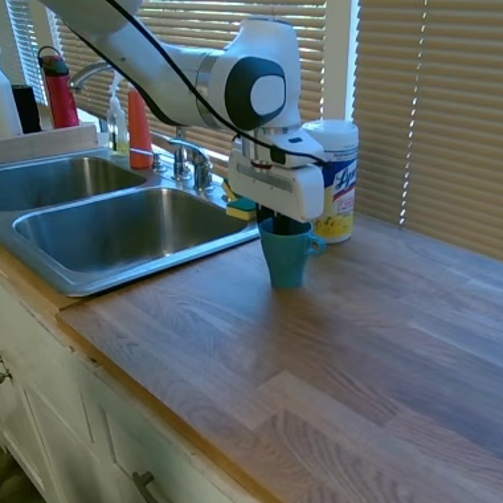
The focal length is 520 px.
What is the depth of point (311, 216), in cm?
73.4
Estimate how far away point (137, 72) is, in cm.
61.9
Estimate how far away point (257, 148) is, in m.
0.726
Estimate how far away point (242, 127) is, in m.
0.640
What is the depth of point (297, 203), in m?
0.732
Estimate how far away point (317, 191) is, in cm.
72.3
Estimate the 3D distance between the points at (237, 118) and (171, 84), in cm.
9.9
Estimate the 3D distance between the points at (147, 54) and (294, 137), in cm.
21.4
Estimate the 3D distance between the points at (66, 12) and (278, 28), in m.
0.288
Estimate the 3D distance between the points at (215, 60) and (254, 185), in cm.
21.8
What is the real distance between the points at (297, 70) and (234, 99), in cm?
13.4
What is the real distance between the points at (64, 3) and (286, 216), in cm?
41.6
